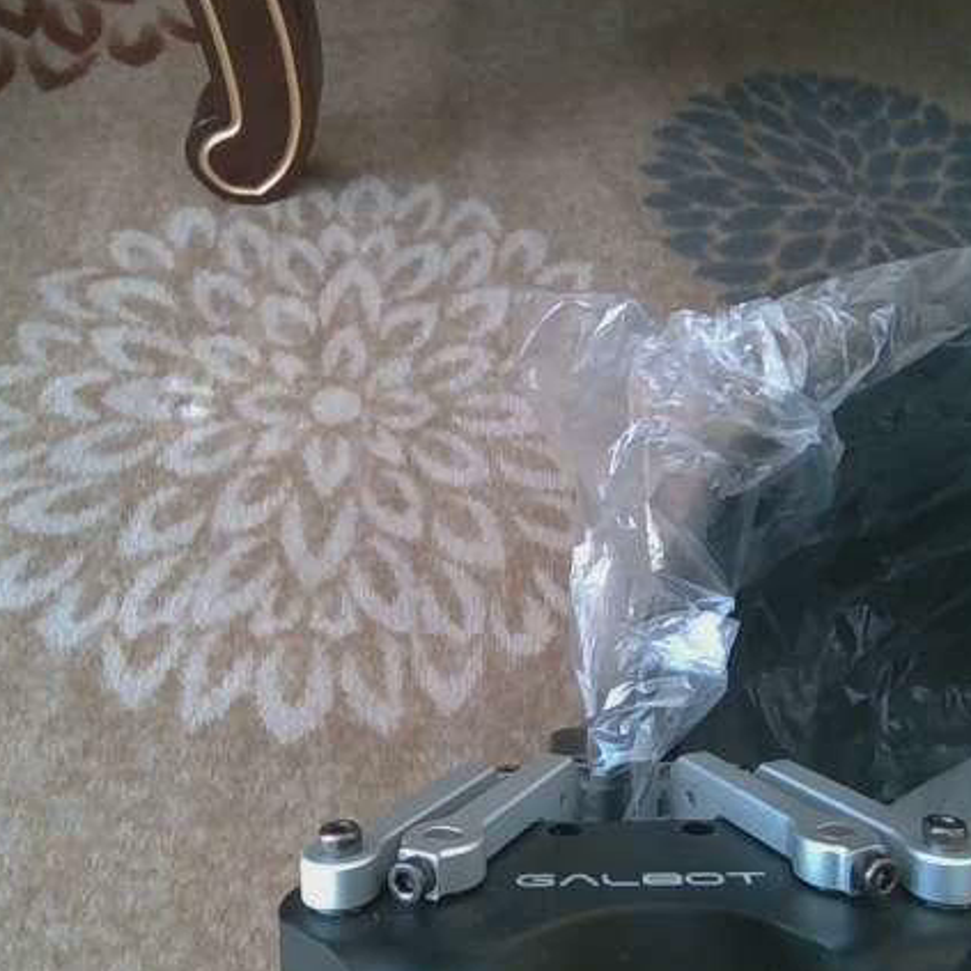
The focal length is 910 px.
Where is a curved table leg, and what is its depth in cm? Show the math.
Location: (251, 134)
Edges: (206, 88), (321, 82)
Size in the image = sqrt((321 - 206)^2 + (88 - 82)^2) = 115 px
Actual size ≈ 7.8 cm
Distance = focal length * actual size / size in the image = 910 * 7.8 / 115 = 61.7 cm
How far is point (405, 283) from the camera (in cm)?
65.2
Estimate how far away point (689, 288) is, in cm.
68.6
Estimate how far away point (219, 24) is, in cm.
56.2
